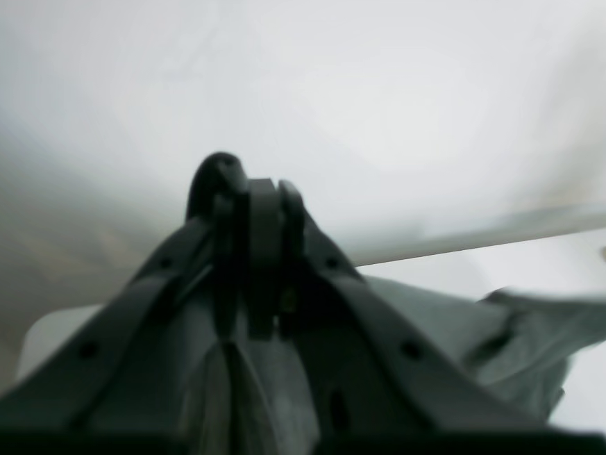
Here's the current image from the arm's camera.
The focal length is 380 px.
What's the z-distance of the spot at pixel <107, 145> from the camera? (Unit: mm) 480
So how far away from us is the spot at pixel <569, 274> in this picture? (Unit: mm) 770
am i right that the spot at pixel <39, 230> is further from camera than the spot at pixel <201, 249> Yep.
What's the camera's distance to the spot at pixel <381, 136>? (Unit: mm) 594
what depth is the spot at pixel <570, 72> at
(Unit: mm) 606
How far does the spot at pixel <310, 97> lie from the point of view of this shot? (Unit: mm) 517
